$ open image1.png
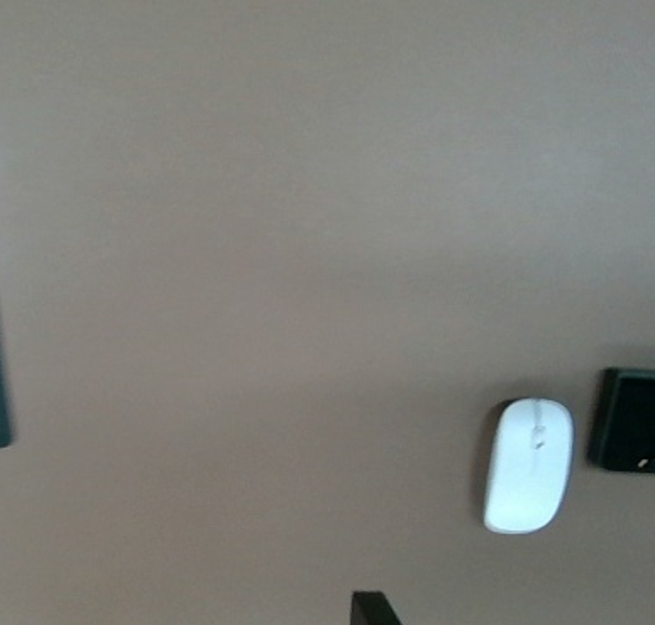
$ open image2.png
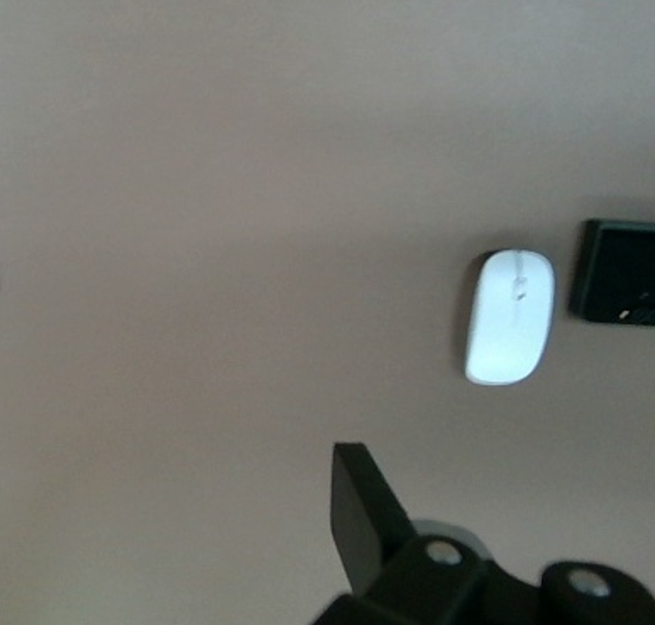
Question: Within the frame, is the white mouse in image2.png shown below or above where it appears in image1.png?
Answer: Above.

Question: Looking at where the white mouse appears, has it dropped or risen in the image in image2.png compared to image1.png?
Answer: Risen.

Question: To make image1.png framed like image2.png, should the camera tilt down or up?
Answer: Down.

